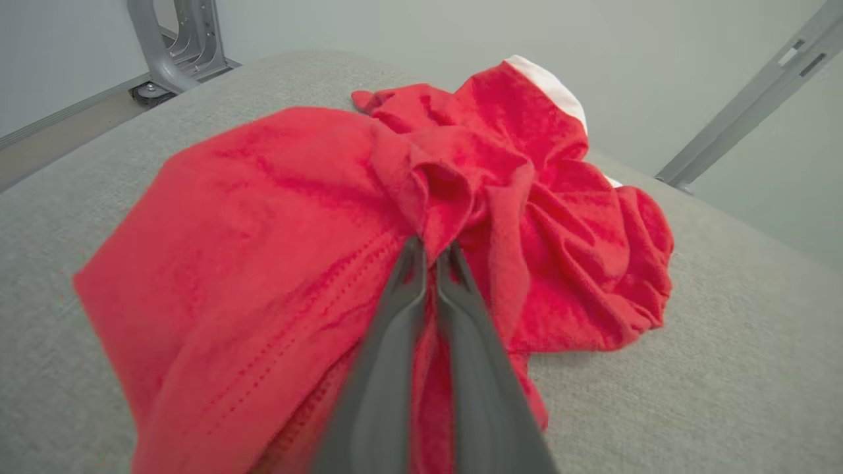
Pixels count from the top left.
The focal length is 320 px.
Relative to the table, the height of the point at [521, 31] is 0.0 cm.
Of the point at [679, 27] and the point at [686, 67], the point at [679, 27] is higher.
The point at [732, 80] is 4.6 cm above the table.
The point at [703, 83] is 2.7 cm above the table.
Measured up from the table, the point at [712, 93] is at 2.0 cm.
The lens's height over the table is 13.9 cm.
